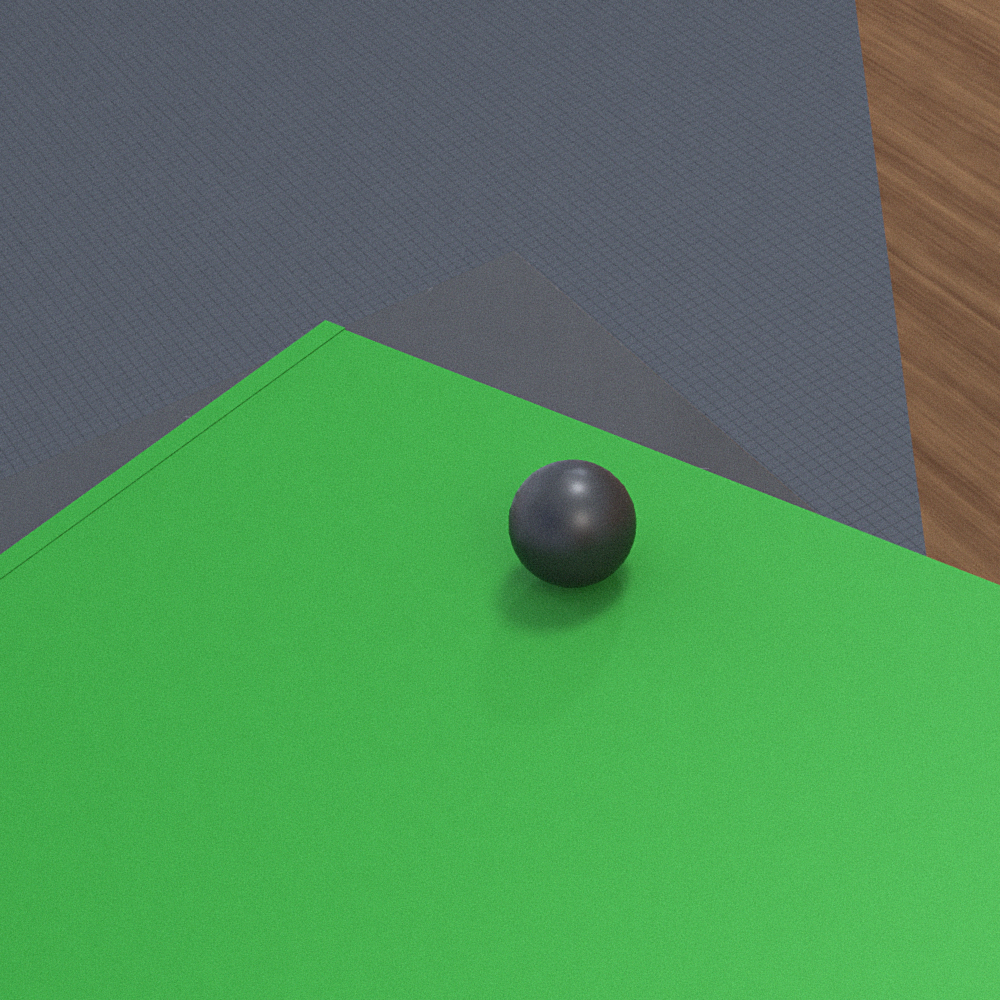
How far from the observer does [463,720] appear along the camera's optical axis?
796mm

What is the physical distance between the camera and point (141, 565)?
2.919ft

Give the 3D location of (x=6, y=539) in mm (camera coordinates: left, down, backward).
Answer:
(244, 20, -1323)

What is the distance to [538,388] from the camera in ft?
4.384

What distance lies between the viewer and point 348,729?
803 mm

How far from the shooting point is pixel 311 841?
76.8 cm

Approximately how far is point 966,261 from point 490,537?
70.3cm

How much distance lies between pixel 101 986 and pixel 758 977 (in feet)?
0.600

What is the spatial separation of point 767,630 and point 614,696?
2.01 inches

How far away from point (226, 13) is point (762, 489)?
2598 millimetres

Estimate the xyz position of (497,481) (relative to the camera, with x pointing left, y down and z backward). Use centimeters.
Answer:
(0.1, -0.6, -88.8)

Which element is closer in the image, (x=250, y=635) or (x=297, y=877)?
(x=297, y=877)

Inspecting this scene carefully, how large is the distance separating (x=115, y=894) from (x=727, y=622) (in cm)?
19.9

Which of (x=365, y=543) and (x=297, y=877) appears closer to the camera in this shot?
(x=297, y=877)

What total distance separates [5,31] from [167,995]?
10.568ft

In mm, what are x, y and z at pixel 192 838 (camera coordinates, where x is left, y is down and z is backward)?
(90, 99, -779)

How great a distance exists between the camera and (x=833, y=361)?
2.761 meters

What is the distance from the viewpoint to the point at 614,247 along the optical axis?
9.904 ft

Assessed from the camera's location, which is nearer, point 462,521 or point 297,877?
point 297,877

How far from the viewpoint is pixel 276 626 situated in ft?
2.787

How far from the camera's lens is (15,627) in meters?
0.876
